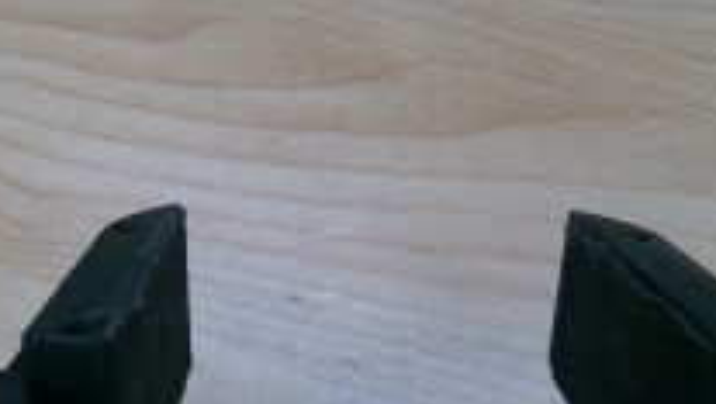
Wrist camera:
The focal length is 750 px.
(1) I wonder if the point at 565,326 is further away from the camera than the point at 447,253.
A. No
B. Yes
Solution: A. No
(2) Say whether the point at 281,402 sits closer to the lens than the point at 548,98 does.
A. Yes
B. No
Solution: A. Yes
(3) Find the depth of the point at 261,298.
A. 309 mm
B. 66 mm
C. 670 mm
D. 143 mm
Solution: D. 143 mm
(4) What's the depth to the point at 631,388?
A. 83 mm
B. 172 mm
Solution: A. 83 mm
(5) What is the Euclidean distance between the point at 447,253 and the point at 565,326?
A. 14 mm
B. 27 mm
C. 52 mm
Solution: C. 52 mm
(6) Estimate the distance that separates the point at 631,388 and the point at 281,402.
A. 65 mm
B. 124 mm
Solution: A. 65 mm
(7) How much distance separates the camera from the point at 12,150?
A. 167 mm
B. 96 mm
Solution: A. 167 mm
